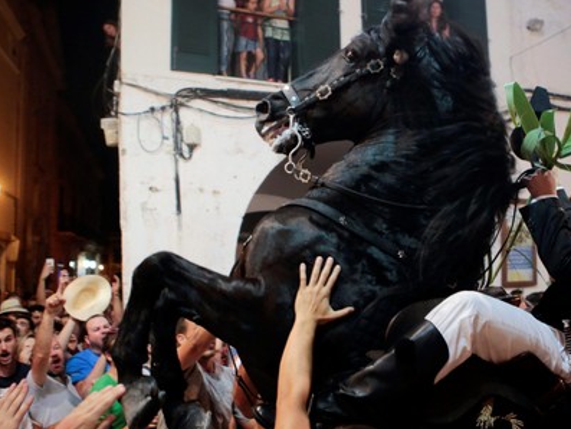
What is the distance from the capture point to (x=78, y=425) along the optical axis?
1.93 m

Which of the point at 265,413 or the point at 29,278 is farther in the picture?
the point at 29,278

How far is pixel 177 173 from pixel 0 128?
826 centimetres

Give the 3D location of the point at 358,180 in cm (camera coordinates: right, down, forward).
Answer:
(28, -13, 257)

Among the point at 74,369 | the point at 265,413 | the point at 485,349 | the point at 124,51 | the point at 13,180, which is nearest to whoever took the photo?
the point at 485,349

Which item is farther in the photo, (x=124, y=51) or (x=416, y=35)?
(x=124, y=51)

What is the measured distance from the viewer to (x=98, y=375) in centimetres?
464

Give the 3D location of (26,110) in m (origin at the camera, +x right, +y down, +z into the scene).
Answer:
(-6.35, -2.57, 17.19)

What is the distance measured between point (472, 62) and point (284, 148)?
83 centimetres

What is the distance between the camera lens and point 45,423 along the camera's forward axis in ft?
14.2

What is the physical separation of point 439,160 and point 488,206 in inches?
10.4

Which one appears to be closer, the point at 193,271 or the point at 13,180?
the point at 193,271

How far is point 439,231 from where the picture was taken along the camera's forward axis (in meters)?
2.47

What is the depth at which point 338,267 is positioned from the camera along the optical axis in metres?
2.34

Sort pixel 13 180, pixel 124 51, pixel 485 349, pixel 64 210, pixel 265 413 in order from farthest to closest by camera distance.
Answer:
pixel 64 210 > pixel 13 180 > pixel 124 51 > pixel 265 413 > pixel 485 349

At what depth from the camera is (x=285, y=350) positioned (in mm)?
2180

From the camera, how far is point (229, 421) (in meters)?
4.07

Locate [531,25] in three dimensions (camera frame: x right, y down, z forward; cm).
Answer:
(378, -291, 1004)

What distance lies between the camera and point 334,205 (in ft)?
8.29

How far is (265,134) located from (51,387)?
8.88ft

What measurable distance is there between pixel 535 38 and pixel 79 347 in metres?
7.97

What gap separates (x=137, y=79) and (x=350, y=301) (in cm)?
619

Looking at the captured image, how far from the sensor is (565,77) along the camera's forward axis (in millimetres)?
10330
